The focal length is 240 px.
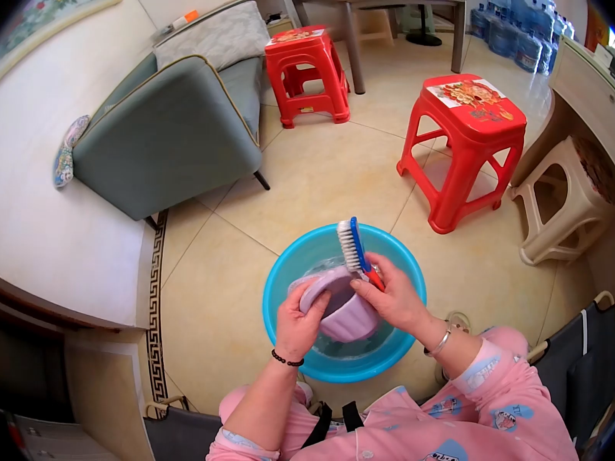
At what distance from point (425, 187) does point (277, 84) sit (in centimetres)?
84.6

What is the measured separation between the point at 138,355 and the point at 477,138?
1.711 metres

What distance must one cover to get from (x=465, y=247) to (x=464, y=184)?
287 millimetres

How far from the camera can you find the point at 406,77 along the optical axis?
4.487 feet

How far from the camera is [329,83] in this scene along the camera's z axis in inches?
39.35

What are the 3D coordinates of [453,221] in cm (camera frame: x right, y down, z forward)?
(53.7, -3.3, 75.8)

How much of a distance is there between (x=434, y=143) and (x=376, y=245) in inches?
31.86

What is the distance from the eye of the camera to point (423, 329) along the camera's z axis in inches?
10.55

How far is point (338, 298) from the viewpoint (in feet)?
1.148

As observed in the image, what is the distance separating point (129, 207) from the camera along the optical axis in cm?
93.6

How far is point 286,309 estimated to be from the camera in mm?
320

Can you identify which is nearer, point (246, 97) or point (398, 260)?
point (398, 260)

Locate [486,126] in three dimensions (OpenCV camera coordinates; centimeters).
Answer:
(46.3, -27.1, 43.9)

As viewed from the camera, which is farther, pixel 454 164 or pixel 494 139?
pixel 454 164

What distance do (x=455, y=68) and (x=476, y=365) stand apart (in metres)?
1.835

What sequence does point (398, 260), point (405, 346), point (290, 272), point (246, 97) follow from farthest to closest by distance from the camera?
point (246, 97) → point (290, 272) → point (398, 260) → point (405, 346)

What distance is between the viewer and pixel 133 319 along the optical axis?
2.905 feet

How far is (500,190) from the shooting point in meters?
0.699

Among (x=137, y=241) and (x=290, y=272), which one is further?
(x=137, y=241)

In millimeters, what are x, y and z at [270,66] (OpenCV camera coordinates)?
(-178, -782, 928)

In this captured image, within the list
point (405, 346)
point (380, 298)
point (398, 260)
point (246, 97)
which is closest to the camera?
point (380, 298)

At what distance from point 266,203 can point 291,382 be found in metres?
0.852

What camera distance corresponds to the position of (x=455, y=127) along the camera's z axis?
19.84 inches
